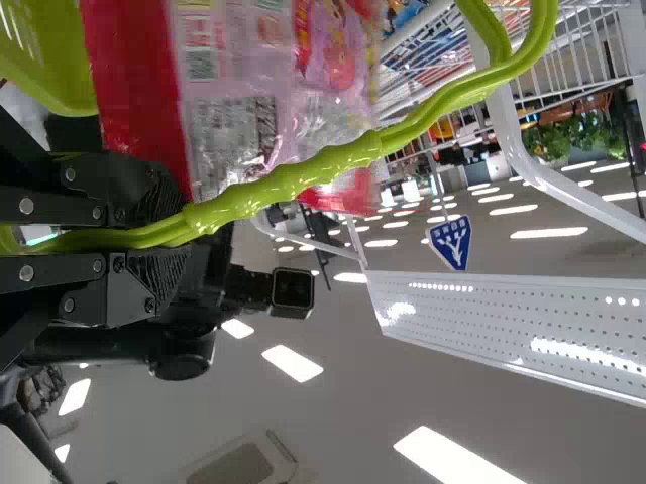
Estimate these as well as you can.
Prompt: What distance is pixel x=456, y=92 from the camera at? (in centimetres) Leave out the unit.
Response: 16

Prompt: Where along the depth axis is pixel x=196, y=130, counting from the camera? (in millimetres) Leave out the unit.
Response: 202

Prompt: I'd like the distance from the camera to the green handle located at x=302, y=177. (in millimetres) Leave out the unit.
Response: 153

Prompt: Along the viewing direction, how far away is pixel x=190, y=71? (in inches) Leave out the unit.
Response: 8

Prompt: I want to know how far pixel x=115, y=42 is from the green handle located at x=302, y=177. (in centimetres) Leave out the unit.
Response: 13

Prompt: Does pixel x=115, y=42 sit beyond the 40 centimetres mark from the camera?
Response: No

